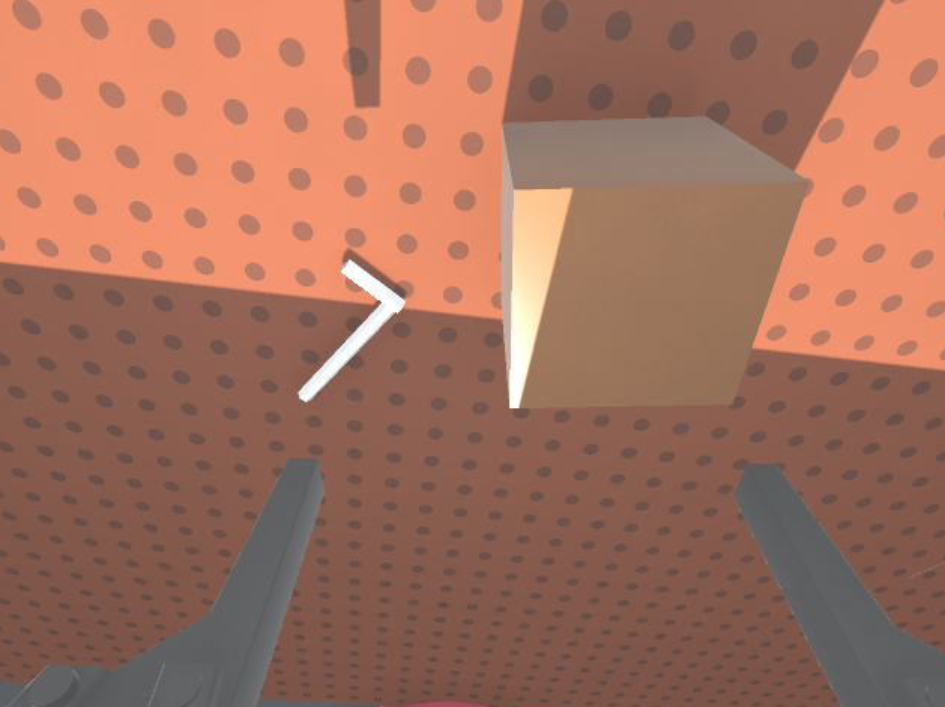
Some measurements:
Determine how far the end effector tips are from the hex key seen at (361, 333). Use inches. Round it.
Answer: Approximately 3 inches
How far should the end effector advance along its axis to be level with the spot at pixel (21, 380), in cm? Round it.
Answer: Approximately 6 centimetres
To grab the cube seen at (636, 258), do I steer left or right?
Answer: Right
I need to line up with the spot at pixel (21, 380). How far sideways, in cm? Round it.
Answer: Left by 15 centimetres
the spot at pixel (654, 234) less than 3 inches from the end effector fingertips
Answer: Yes
